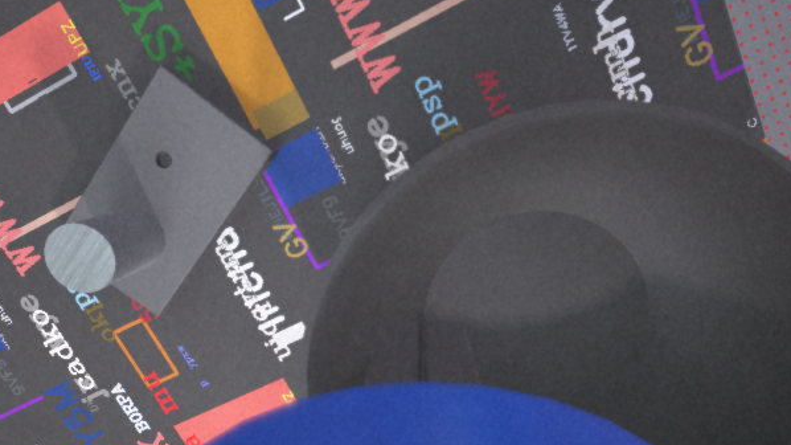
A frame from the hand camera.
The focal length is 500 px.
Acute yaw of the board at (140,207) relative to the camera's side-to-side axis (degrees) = 52
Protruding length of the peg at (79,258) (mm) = 32
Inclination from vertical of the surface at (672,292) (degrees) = 51
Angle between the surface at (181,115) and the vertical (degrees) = 90
